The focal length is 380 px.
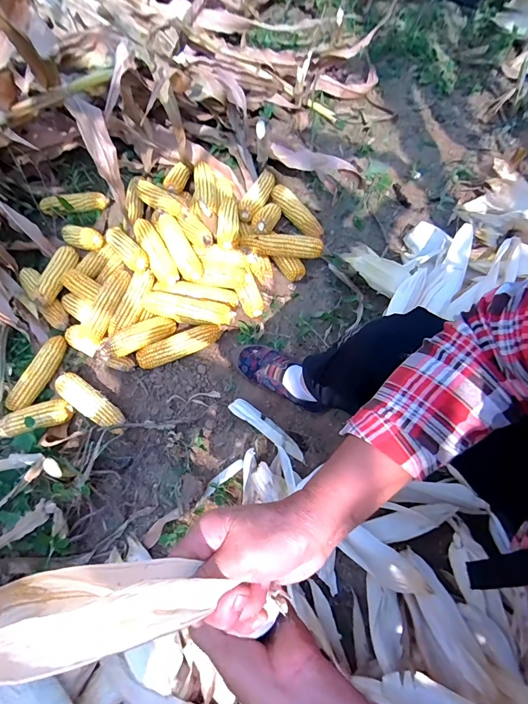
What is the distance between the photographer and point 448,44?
142.3cm

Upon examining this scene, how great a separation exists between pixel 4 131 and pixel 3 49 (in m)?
0.15

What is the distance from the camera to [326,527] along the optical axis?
0.27 m

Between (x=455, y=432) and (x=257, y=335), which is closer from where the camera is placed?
(x=455, y=432)

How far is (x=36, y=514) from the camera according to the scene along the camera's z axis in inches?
24.89

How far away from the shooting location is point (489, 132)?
1176mm

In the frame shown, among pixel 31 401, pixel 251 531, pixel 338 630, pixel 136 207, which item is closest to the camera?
pixel 251 531

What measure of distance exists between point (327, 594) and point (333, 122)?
130.3cm

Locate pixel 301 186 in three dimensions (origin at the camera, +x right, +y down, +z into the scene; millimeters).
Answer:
(105, -471, 1084)

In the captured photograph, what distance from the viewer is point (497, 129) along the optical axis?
116.7 cm

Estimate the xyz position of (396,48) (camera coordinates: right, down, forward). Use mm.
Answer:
(475, -1096, 1394)

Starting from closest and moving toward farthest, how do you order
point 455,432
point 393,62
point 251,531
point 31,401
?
1. point 251,531
2. point 455,432
3. point 31,401
4. point 393,62

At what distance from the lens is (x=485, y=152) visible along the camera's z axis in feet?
3.77

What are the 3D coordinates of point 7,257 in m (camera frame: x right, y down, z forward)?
(-0.608, -0.223, 0.890)

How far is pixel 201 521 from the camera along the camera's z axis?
0.27m

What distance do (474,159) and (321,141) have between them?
454 millimetres

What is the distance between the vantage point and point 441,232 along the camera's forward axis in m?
0.94

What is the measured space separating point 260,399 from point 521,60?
1.38 m

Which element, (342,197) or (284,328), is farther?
(342,197)

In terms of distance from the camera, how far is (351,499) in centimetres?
27.6

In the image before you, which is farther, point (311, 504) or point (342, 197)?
point (342, 197)

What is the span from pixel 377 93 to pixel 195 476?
133.3cm

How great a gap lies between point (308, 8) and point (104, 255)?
4.762 feet
